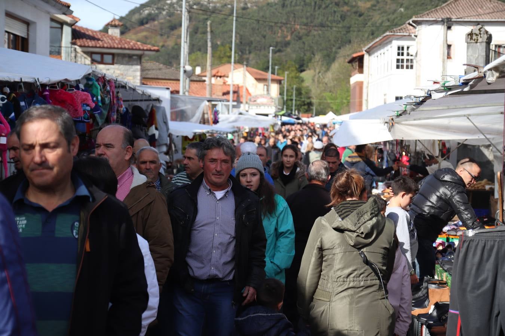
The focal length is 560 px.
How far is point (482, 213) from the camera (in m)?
11.227
